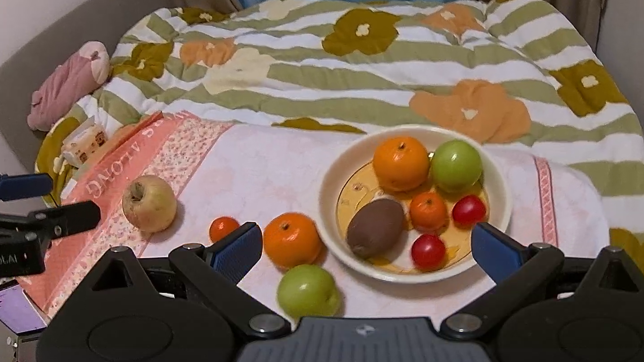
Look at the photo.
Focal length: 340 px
If the picture were rotated 90 degrees to the left, would the yellowish apple at (149, 204) sit above or below the brown kiwi?
below
If this image were split down the middle into two tiles, which tile would lack the part of the cream bowl at (496, 179), right or left?
left
If I'm looking into the lens and want the yellowish apple at (149, 204) moved next to the green apple at (456, 166), do I move it to my left or right?
left
Which is safer from a crop that removes the top part of the photo, the brown kiwi or the green apple at (456, 166)?
the brown kiwi
If the robot turned its wrist camera as little as possible so that the green apple at (456, 166) ended up dead centre, would it turn right or left?
right
